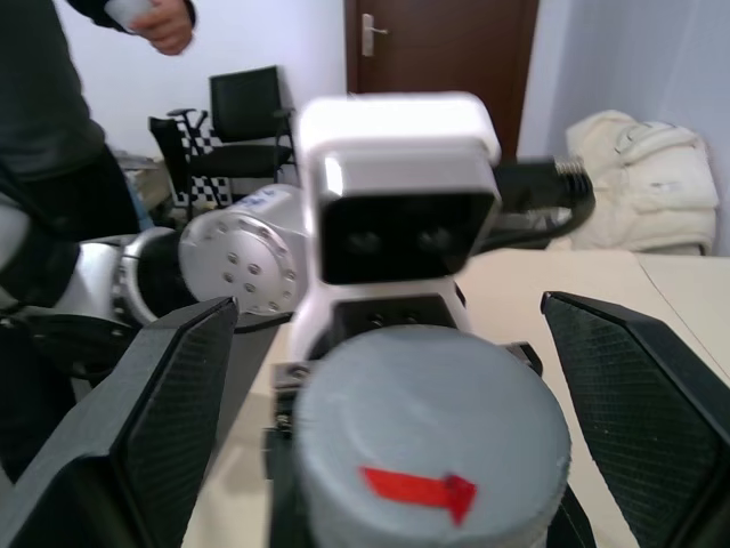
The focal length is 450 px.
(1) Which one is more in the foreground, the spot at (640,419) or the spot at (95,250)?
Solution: the spot at (640,419)
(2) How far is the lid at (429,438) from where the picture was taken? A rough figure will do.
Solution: about 7 cm
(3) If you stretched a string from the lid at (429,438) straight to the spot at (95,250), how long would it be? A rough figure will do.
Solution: about 26 cm
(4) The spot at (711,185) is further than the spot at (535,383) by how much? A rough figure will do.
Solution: about 87 cm
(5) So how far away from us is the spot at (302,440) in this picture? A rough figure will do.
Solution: about 7 cm
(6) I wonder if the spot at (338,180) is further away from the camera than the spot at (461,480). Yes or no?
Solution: yes
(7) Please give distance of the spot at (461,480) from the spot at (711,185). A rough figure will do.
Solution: about 118 cm
